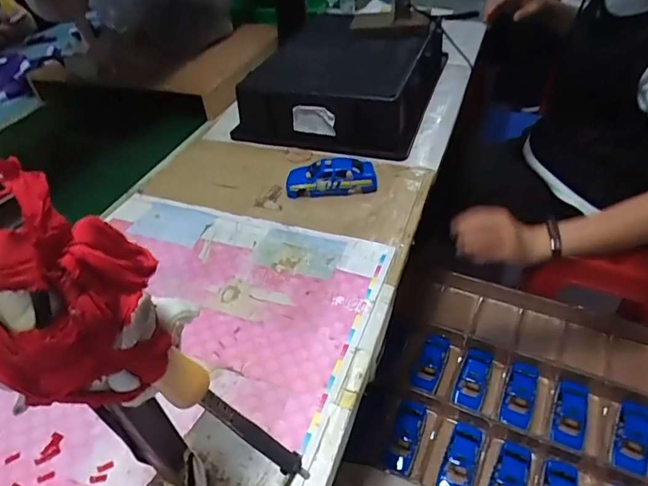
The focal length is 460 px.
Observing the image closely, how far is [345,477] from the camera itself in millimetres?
667

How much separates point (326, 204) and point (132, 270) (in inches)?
19.12

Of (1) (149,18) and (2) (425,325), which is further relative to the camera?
(1) (149,18)

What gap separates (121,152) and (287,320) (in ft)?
2.650

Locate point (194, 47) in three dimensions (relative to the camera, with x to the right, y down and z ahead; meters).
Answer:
(-0.302, -0.456, 1.084)

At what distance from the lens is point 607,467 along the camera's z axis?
0.716 meters

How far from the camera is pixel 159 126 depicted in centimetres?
97.7

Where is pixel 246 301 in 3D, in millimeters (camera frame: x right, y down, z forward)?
(-88, 67, 530)

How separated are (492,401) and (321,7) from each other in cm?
100.8

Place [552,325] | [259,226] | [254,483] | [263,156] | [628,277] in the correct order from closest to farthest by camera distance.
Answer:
1. [254,483]
2. [259,226]
3. [263,156]
4. [552,325]
5. [628,277]

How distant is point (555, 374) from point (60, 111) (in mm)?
1168

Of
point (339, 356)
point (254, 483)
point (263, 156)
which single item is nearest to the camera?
point (254, 483)

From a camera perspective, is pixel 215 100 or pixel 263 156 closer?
pixel 263 156

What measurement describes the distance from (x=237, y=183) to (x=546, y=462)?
2.177 ft

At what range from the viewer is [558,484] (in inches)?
28.12

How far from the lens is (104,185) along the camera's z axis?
4.040ft

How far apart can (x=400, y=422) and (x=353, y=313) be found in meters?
0.392

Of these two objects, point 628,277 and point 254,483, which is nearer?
point 254,483

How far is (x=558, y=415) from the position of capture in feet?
2.700

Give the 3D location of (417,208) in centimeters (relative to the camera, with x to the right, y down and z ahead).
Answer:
(13.3, -5.0, 66.2)

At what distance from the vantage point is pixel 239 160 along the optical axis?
0.756 meters

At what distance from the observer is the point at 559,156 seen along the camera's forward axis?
3.391 feet

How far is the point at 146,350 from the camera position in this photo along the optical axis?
0.212 m
